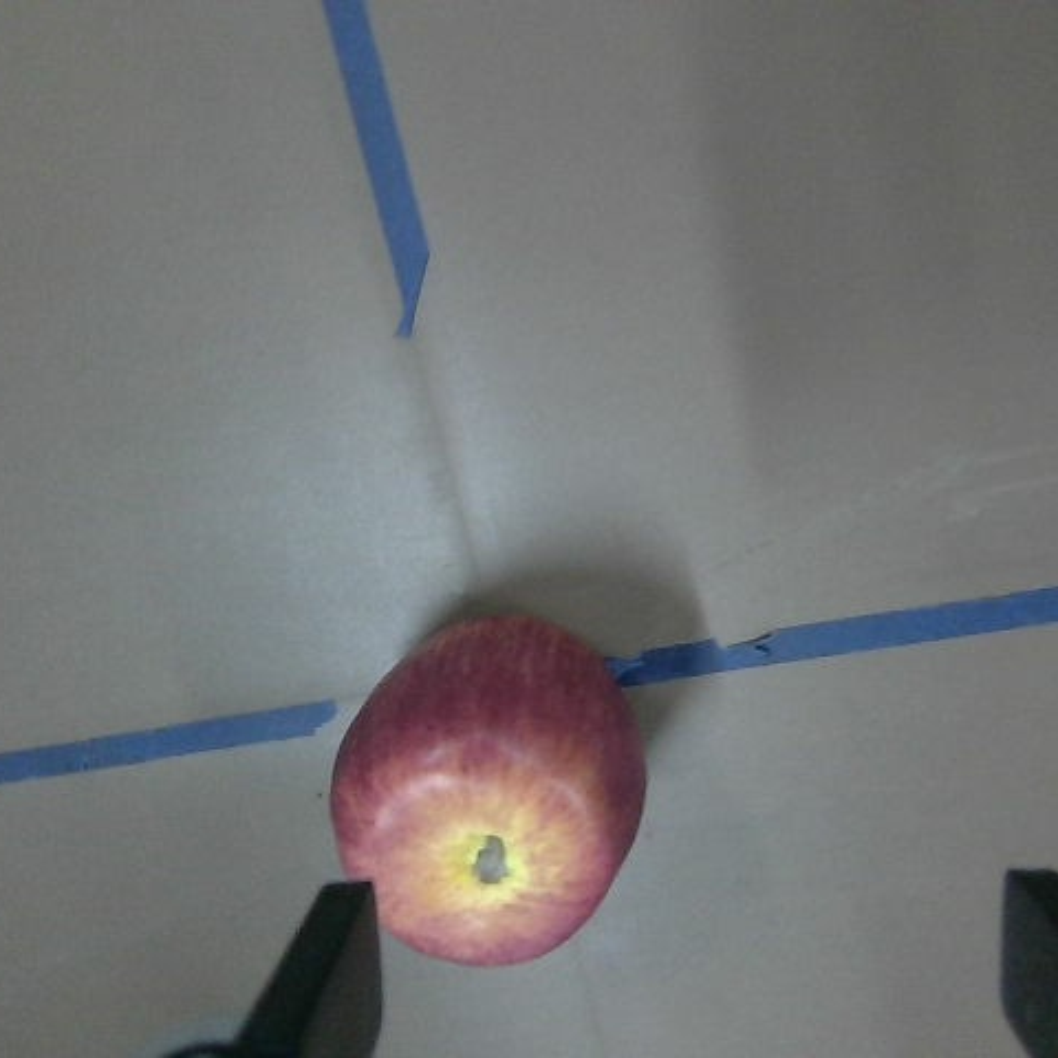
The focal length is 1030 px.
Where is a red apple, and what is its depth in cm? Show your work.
Position in the image: (488, 783)
Edge pixels: (410, 945), (566, 633)
Size in the image = √((566 − 410)² + (945 − 633)²) = 349 px
Physical size ≈ 8.1 cm
Distance = focal length × physical size / size in the image = 1030 × 8.1 / 349 = 23.9 cm
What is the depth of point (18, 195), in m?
0.256
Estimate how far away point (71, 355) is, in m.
0.267
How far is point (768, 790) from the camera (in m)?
0.282
